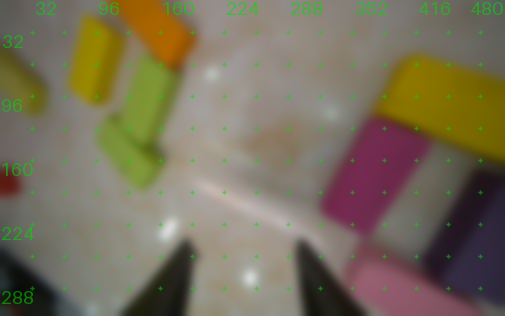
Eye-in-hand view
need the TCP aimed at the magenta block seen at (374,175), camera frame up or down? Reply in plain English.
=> In image space, the end effector points at the magenta block seen at (374,175) after moving up.
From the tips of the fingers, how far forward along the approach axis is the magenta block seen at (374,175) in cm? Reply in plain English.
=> To be level with the magenta block seen at (374,175), the gripper must still advance 2.1 cm.
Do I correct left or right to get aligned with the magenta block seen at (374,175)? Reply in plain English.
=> Measured against the claw, the magenta block seen at (374,175) lies right.
